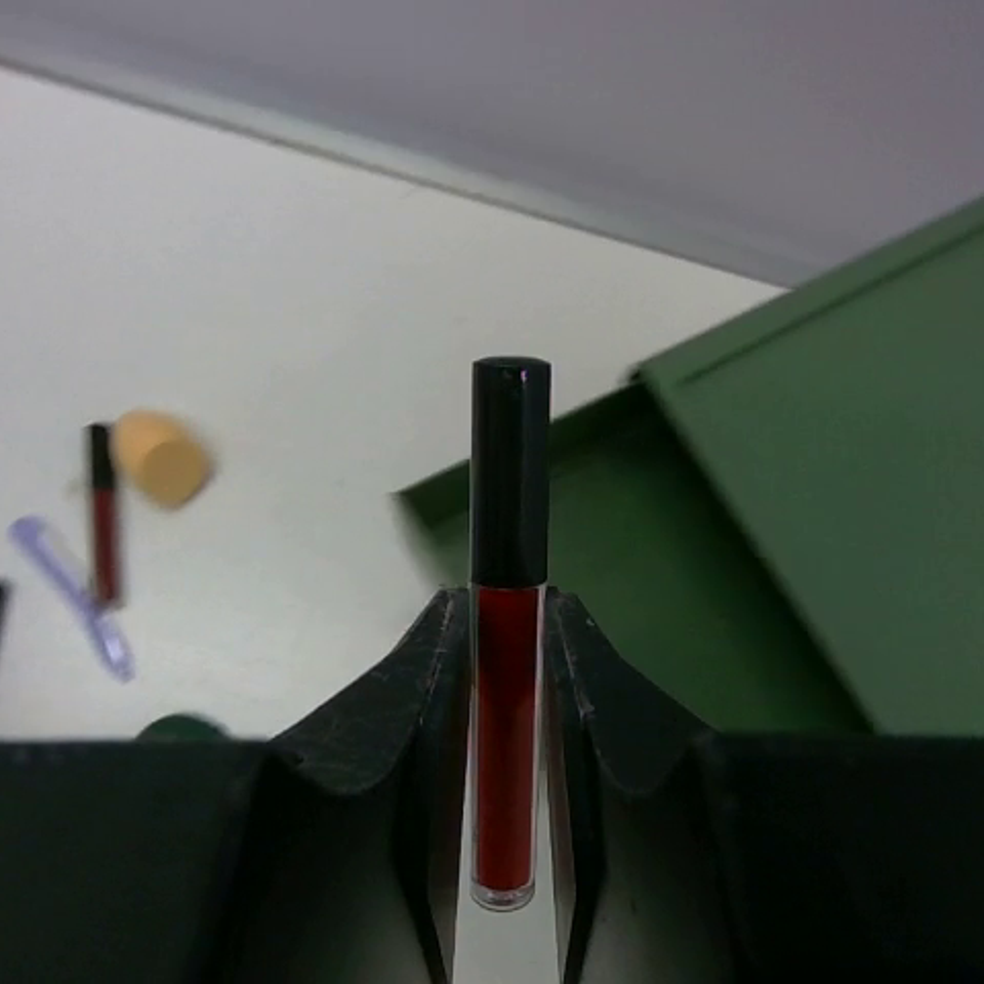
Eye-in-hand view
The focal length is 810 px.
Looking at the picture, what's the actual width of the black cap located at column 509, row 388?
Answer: 1.2 centimeters
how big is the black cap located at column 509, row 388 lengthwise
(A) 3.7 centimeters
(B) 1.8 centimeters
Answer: (A) 3.7 centimeters
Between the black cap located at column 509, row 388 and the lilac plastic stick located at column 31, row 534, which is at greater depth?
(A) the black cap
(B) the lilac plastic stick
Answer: (B) the lilac plastic stick
